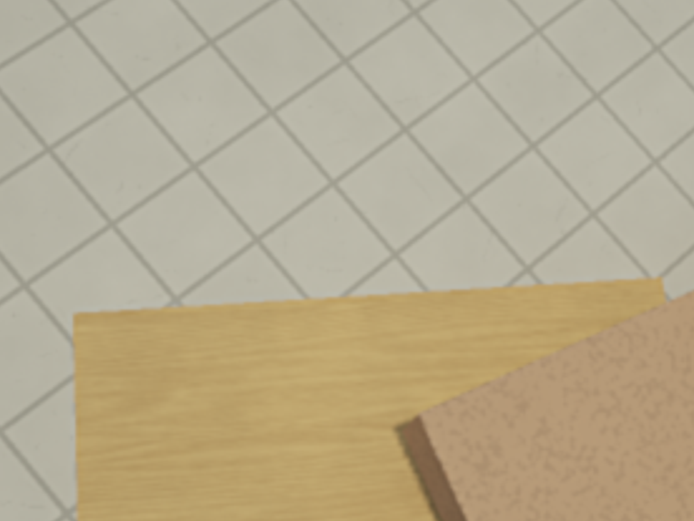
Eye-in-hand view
1. i need the depth for the spot at pixel (448, 338)
Use cm.
51 centimetres
2. i need the depth for the spot at pixel (217, 408)
Use cm.
50 centimetres
3. i need the depth for the spot at pixel (521, 119)
Use cm.
55 centimetres
4. i need the depth for the spot at pixel (561, 507)
Use cm.
43 centimetres
5. The spot at pixel (561, 507) from the spot at pixel (521, 119), distance in cm?
23 centimetres
6. Distance from the spot at pixel (217, 408) to the spot at pixel (448, 338) in cm?
12 centimetres
